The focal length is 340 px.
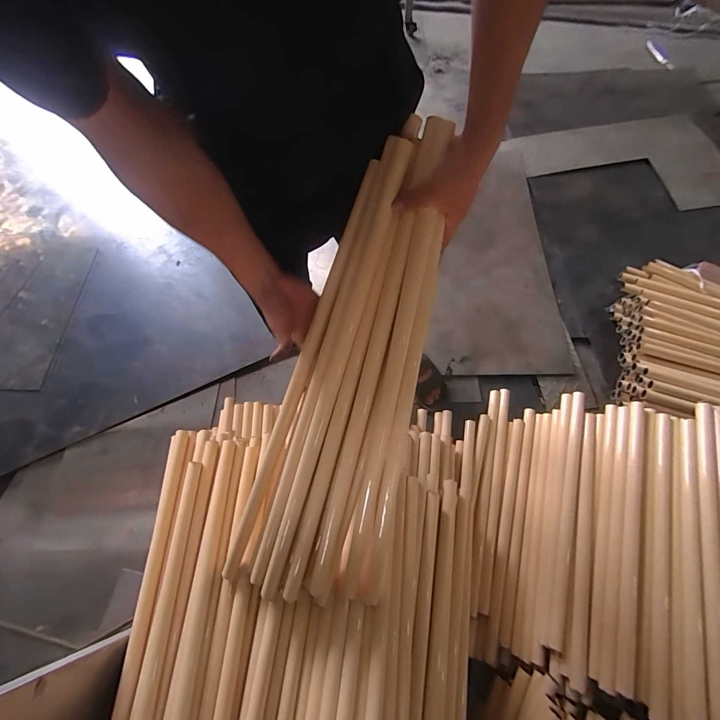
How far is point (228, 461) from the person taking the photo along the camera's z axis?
74.7cm

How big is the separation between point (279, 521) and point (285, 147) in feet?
2.070

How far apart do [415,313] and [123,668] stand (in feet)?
2.631

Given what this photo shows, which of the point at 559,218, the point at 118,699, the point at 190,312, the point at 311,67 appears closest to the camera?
the point at 311,67

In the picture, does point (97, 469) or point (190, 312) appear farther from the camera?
point (190, 312)

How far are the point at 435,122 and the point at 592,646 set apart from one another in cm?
100.6

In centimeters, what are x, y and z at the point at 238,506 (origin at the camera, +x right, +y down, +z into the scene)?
(-25.2, 30.5, 71.6)

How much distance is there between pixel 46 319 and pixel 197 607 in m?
1.146

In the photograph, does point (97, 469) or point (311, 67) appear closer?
point (311, 67)

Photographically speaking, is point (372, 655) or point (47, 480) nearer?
point (372, 655)

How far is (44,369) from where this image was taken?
3.711ft

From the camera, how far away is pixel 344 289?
0.533 metres

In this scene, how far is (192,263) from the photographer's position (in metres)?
1.243

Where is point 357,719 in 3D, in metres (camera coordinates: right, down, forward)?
(-0.004, 0.597, 0.570)

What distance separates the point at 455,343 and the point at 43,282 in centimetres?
150.9

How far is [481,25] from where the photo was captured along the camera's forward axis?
36.7cm

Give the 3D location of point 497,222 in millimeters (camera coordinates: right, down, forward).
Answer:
(537, -539, 1345)

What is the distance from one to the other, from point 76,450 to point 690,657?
4.991 ft

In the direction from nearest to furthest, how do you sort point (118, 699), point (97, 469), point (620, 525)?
point (118, 699) → point (620, 525) → point (97, 469)

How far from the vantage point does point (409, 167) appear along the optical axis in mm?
489

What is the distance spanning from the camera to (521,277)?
1226 mm

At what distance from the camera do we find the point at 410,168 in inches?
19.24

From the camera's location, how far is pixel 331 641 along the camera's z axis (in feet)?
2.021
